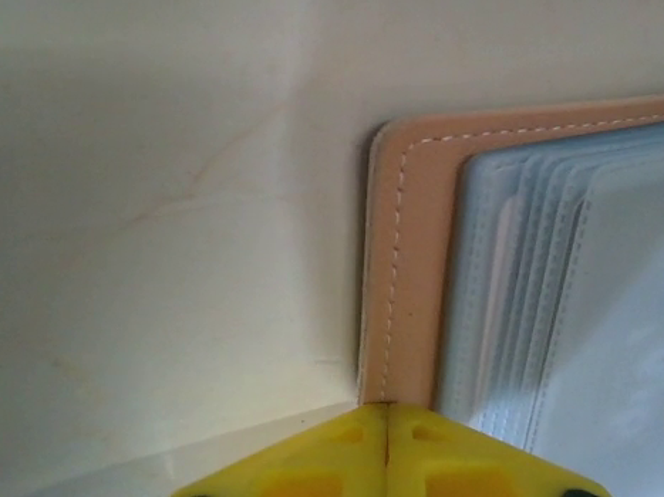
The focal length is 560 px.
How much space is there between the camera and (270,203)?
7.1cm

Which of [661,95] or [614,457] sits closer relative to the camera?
[661,95]

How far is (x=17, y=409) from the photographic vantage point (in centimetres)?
7.0

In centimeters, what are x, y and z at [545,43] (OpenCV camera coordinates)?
(3.0, -2.9, 7.5)

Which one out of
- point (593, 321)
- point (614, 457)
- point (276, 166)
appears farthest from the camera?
point (614, 457)

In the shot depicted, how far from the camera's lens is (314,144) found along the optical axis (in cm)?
6.9

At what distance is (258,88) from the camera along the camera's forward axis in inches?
2.49

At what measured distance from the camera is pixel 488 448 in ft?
0.24

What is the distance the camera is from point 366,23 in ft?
0.21

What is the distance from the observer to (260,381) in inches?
3.27

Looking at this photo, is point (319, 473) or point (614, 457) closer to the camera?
point (319, 473)

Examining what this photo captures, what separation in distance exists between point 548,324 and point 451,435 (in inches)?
0.93

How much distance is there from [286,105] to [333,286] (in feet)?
0.09

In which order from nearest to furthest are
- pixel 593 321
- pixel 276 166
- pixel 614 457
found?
1. pixel 276 166
2. pixel 593 321
3. pixel 614 457

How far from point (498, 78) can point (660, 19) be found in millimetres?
32

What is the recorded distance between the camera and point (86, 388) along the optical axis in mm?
72

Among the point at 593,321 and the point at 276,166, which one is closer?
the point at 276,166

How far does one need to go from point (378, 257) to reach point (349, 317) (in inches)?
0.46

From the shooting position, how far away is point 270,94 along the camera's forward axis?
0.06 metres

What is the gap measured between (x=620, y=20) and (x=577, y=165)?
2.5cm

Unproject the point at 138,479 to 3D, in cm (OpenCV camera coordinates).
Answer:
(-2.7, 3.3, 8.2)

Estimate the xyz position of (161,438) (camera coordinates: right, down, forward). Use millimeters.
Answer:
(-24, 26, 81)

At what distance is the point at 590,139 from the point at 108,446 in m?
0.08
